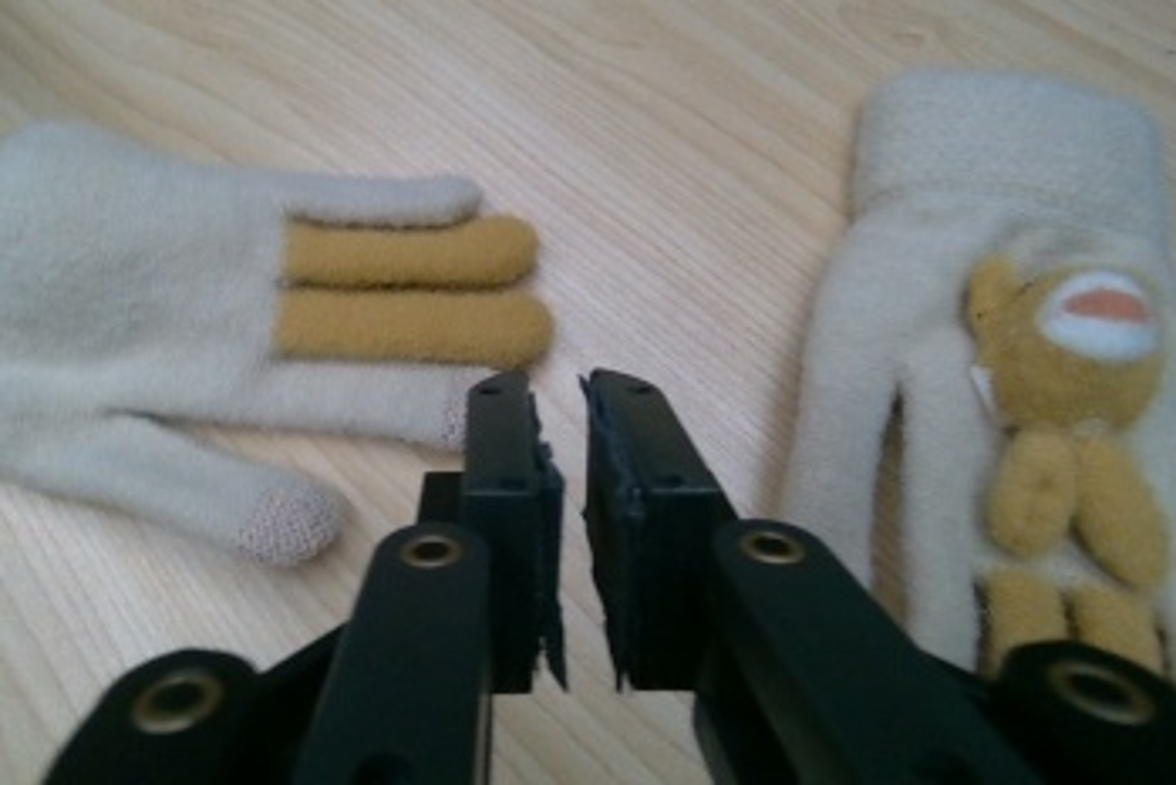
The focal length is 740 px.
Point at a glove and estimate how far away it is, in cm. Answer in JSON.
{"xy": [55, 298], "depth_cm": 17.3}
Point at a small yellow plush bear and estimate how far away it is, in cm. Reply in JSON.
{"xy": [1066, 328], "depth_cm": 14.3}
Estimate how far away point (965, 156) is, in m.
0.186
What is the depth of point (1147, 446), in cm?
16.1
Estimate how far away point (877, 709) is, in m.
0.050
